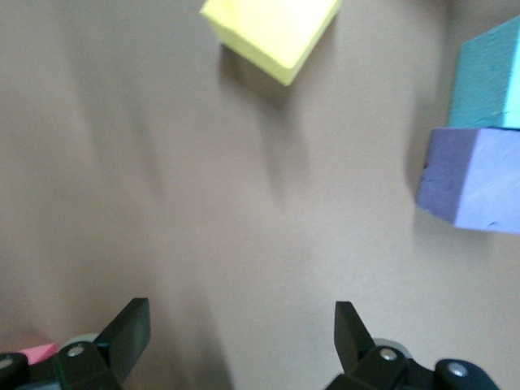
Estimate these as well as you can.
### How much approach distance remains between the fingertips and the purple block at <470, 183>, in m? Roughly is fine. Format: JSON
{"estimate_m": 0.03}

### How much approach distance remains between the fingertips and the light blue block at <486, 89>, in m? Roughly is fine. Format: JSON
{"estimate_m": 0.04}

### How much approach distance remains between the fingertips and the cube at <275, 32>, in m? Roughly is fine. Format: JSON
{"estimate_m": 0.02}

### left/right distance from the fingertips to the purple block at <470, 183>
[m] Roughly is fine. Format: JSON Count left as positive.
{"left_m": -0.13}

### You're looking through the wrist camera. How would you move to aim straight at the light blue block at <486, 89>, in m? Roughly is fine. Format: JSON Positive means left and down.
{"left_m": -0.15, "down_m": -0.13}

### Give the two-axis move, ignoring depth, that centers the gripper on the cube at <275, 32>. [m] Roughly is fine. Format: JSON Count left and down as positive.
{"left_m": -0.02, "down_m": -0.15}

